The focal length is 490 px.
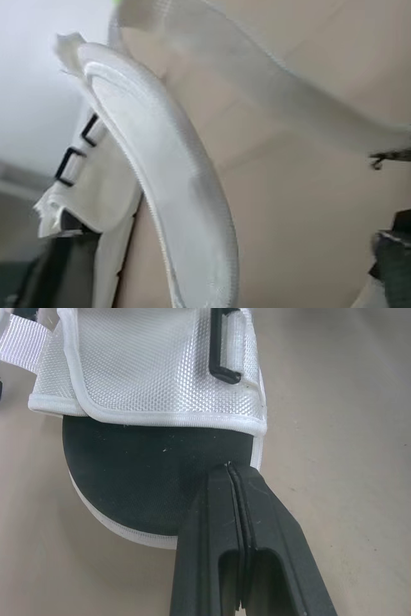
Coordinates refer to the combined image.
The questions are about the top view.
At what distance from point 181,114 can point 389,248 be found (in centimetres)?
4.9

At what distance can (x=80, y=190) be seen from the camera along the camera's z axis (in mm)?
390

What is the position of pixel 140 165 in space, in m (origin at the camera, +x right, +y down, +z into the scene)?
(-0.016, 0.003, 0.118)

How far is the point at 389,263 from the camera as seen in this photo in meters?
0.09

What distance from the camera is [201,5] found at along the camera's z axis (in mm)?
116

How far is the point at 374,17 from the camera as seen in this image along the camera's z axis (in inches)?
9.18

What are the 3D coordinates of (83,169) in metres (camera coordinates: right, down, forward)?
(-0.099, 0.013, 0.391)

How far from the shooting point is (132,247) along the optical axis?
43.2 cm

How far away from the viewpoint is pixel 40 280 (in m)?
0.07

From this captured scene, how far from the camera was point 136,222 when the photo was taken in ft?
1.44

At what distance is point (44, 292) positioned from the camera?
68 mm

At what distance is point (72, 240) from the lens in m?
0.09

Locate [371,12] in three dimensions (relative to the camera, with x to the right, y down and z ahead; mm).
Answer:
(78, -65, 237)
